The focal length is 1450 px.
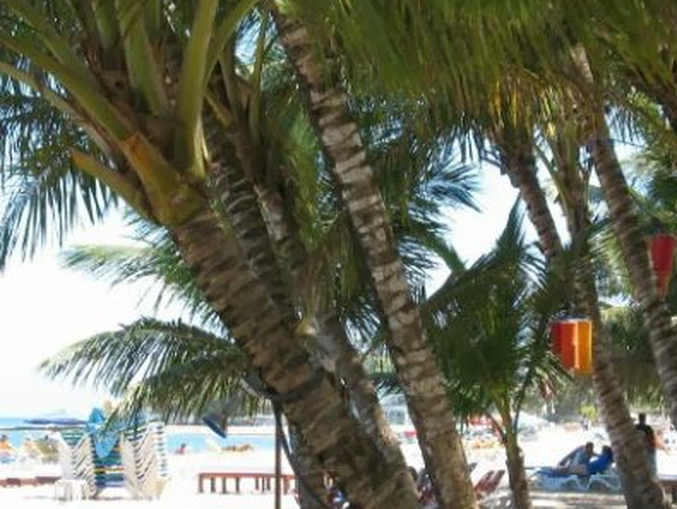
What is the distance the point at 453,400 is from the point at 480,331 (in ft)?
4.03

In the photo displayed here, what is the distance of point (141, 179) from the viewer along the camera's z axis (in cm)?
429

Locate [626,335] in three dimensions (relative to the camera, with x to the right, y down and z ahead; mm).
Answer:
(6776, 1907, 34554)

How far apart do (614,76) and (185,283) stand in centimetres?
782

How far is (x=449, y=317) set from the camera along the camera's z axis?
15.2 metres

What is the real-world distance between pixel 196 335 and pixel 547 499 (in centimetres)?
1423

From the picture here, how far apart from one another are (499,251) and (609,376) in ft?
11.2

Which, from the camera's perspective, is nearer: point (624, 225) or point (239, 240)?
point (239, 240)

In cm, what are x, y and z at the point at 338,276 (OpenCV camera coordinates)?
(0, 23, 1466)

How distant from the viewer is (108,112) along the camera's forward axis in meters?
4.25

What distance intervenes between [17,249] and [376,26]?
12.1 meters

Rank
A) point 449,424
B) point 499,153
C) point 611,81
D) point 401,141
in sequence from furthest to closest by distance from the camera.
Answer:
point 499,153, point 401,141, point 611,81, point 449,424

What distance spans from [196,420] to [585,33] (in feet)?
54.8

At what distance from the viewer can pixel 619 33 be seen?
5430 millimetres

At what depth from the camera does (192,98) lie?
14.2ft

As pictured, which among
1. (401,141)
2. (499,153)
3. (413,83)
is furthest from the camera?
(499,153)

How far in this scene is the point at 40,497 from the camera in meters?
27.9

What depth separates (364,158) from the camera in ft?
25.9

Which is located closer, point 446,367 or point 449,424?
point 449,424

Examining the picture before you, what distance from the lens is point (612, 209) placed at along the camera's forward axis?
1428 centimetres

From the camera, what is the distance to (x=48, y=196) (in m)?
12.4

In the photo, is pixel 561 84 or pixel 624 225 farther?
pixel 624 225

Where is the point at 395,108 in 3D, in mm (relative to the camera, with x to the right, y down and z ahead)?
(407, -1053, 10585)
